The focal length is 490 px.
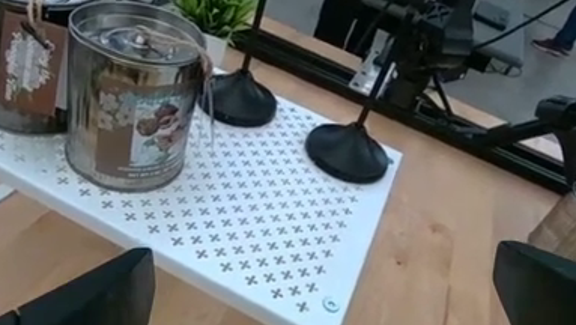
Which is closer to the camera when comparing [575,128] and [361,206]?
[361,206]

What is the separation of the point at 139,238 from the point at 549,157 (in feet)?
2.39

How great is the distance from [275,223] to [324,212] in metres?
0.04

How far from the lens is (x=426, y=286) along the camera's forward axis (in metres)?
0.51

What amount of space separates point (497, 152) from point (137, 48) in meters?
0.64

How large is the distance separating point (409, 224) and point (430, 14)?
30.4 cm

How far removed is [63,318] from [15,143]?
0.27 metres

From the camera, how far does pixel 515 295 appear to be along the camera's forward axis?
99 mm

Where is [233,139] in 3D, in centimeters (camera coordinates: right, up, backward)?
(-4.2, 1.8, -37.7)

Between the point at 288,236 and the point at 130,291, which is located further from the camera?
the point at 288,236

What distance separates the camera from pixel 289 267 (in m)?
0.29

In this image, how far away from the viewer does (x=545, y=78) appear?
3487mm

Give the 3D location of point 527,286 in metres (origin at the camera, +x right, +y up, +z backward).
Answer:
(0.047, -0.024, -0.095)

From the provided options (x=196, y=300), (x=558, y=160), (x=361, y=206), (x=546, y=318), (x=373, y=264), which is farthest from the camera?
(x=558, y=160)

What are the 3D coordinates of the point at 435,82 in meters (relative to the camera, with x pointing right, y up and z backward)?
(0.235, 0.128, -0.788)

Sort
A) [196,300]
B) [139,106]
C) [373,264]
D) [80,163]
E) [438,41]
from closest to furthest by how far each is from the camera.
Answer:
[139,106] → [80,163] → [196,300] → [373,264] → [438,41]

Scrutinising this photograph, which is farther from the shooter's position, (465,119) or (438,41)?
(465,119)

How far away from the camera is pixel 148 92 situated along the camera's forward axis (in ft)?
0.85

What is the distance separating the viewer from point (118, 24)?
0.28 metres

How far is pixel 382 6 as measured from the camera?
3.376 ft

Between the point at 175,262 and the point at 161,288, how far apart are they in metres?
0.16

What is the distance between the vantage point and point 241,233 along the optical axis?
29.9 cm

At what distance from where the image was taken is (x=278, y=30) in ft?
3.01
